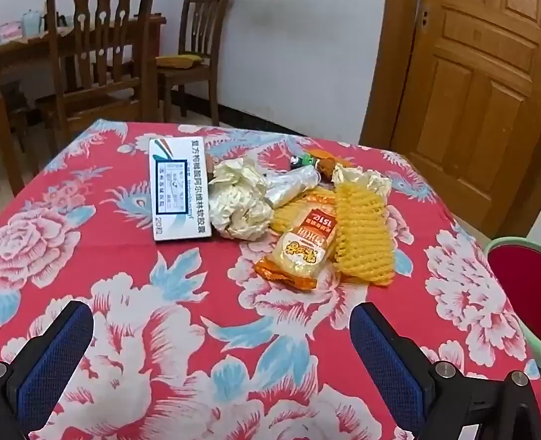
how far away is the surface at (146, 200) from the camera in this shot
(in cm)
30.6cm.
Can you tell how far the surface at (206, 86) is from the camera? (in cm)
192.6cm.
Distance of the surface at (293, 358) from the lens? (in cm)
19.3cm.
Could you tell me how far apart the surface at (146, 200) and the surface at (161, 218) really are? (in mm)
74mm.
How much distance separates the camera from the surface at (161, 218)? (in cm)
24.8cm.
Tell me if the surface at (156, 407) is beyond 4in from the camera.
Yes.
